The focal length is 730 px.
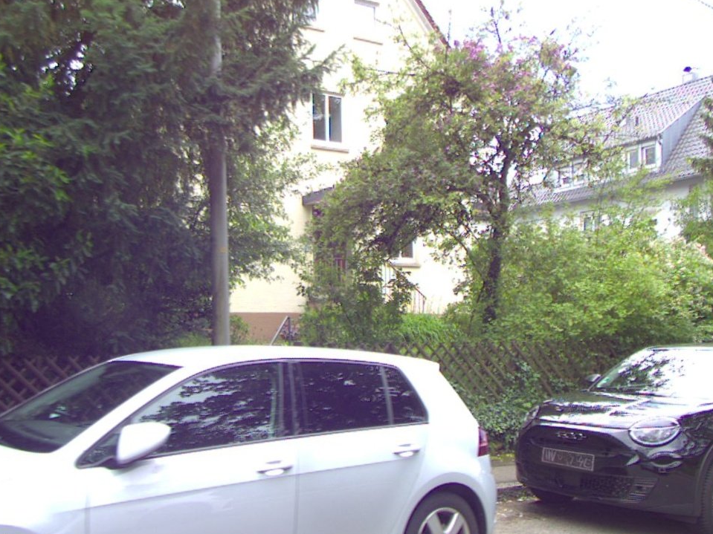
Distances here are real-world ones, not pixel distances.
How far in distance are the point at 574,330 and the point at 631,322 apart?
119 centimetres

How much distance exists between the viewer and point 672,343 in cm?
1205

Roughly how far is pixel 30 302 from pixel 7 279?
1.25 ft

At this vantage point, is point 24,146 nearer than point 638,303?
Yes

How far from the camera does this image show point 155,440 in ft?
10.5

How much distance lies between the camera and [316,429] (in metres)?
3.86

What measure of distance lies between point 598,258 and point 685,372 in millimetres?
3480

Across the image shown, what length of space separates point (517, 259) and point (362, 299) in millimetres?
2563

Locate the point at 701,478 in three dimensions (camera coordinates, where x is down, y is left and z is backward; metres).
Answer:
(1.60, -2.66, -5.97)

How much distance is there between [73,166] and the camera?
5667 mm

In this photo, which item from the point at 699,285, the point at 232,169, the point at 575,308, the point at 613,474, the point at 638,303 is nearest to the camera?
the point at 613,474

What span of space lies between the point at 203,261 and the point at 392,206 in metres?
3.83

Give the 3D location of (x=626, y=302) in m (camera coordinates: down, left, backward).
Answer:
(0.51, -3.74, -10.89)

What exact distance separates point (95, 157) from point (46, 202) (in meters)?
0.56

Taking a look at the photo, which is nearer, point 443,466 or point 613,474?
point 443,466

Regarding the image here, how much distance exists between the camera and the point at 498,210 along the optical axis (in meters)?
11.6

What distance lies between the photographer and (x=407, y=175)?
10.6 metres

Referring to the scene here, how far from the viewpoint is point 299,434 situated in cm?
373

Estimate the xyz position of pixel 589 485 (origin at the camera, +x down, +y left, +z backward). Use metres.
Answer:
(1.70, -1.86, -6.06)

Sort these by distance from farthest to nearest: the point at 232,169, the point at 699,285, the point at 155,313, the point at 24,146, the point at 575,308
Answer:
the point at 699,285 → the point at 575,308 → the point at 232,169 → the point at 155,313 → the point at 24,146

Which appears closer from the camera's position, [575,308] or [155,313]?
[155,313]

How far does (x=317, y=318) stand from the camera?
460 inches

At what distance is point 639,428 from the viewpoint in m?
6.04
